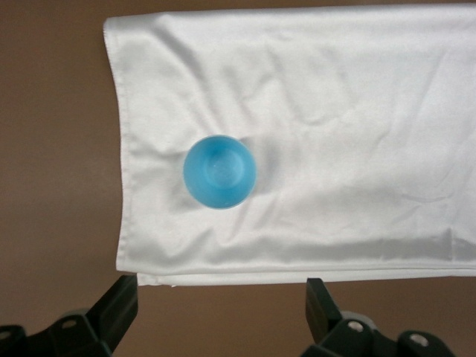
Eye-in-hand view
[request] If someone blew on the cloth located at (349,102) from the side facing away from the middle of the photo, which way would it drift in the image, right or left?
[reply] left
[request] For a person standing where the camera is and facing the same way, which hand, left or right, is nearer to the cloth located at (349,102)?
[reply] right
